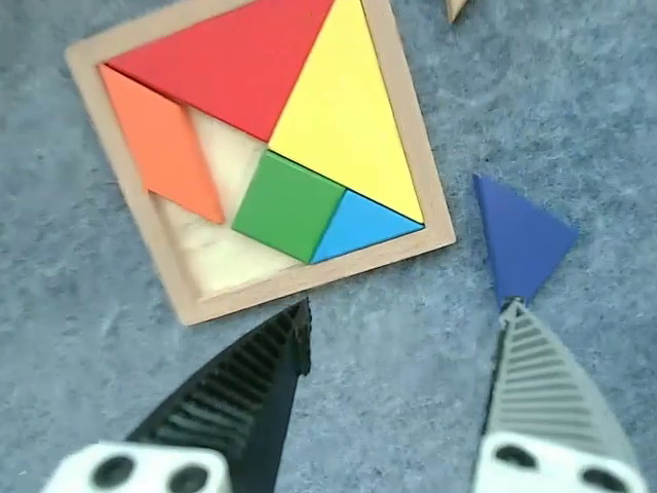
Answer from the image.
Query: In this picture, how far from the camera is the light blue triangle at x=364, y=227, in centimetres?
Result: 18.6 cm
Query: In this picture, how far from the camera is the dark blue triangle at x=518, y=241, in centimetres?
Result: 18.3 cm
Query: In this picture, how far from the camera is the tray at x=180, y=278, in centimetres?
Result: 19.7 cm
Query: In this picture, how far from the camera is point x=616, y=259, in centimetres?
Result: 19.2 cm
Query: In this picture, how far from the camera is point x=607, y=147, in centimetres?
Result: 18.2 cm
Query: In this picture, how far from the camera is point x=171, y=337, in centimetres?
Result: 21.2 cm
